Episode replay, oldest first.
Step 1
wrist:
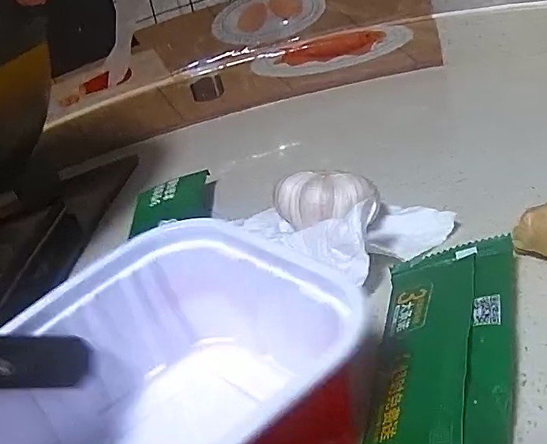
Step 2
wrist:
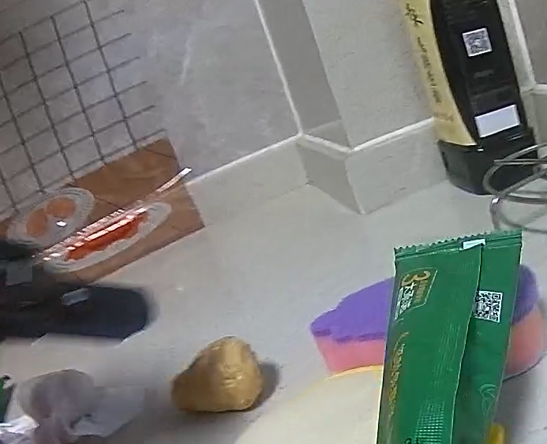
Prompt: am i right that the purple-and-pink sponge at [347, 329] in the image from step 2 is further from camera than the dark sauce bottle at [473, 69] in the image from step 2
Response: no

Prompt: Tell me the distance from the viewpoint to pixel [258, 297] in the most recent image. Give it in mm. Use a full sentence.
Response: Pixel [258, 297] in the most recent image appears at a camera distance of 442 millimetres.

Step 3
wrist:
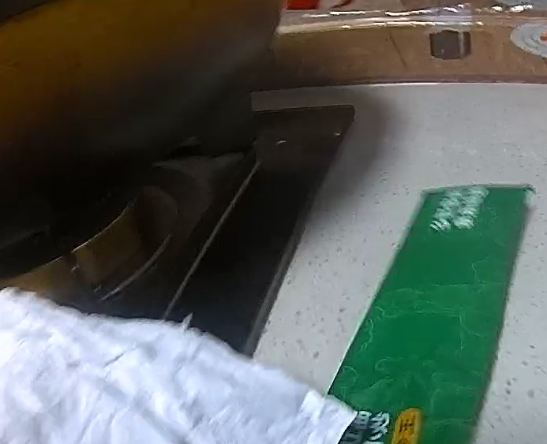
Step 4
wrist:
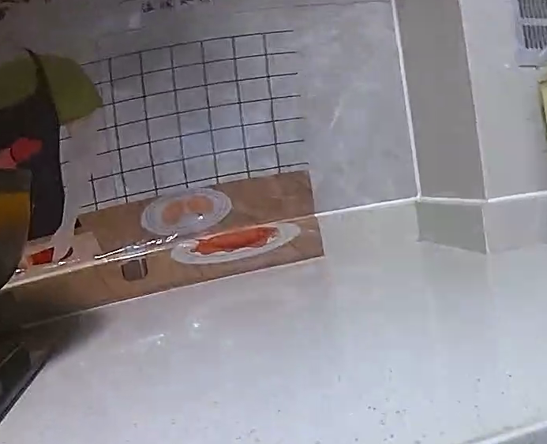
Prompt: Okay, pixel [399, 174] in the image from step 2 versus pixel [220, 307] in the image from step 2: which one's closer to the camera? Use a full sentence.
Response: Of pixel [399, 174] in the image from step 2 and pixel [220, 307] in the image from step 2, nearest the camera position is pixel [220, 307] in the image from step 2.

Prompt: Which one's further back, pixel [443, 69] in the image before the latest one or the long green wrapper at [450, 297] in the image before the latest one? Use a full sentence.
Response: Between pixel [443, 69] in the image before the latest one and the long green wrapper at [450, 297] in the image before the latest one, the one lying at greater depth is pixel [443, 69] in the image before the latest one.

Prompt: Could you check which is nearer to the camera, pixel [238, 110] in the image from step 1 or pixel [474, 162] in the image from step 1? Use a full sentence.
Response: Between pixel [238, 110] in the image from step 1 and pixel [474, 162] in the image from step 1, the lens is nearest to pixel [474, 162] in the image from step 1.

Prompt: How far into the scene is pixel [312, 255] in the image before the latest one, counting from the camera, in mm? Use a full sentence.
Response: The range from the camera to pixel [312, 255] in the image before the latest one is 286 millimetres.

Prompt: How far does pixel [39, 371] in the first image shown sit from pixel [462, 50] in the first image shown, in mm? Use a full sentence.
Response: The real-world distance between pixel [462, 50] in the first image shown and pixel [39, 371] in the first image shown is approximately 541 millimetres.

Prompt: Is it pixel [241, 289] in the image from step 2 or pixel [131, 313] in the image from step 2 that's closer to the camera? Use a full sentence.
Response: Depth-wise, of pixel [241, 289] in the image from step 2 and pixel [131, 313] in the image from step 2, the nearer is pixel [131, 313] in the image from step 2.

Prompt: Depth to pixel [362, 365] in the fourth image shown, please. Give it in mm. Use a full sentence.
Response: The distance from the camera to pixel [362, 365] in the fourth image shown is 321 millimetres.

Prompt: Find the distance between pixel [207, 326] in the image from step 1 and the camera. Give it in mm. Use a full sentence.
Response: Seen from the camera, pixel [207, 326] in the image from step 1 lies at a depth of 247 millimetres.

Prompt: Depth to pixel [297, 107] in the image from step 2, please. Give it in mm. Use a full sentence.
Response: The depth of pixel [297, 107] in the image from step 2 is 689 millimetres.

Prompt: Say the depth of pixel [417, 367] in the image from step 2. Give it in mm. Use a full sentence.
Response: The z-distance from the camera to pixel [417, 367] in the image from step 2 is 143 millimetres.

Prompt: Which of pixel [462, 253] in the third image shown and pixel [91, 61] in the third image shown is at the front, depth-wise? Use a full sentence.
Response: For pixel [462, 253] in the third image shown versus pixel [91, 61] in the third image shown, closer to the camera is pixel [91, 61] in the third image shown.

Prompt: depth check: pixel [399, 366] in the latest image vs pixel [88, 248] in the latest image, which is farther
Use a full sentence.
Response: Out of pixel [399, 366] in the latest image and pixel [88, 248] in the latest image, the one further from the camera is pixel [88, 248] in the latest image.

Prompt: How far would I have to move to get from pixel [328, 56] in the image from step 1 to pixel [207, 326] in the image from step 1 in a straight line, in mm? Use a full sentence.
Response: Going straight from pixel [328, 56] in the image from step 1 to pixel [207, 326] in the image from step 1 covers 428 millimetres.

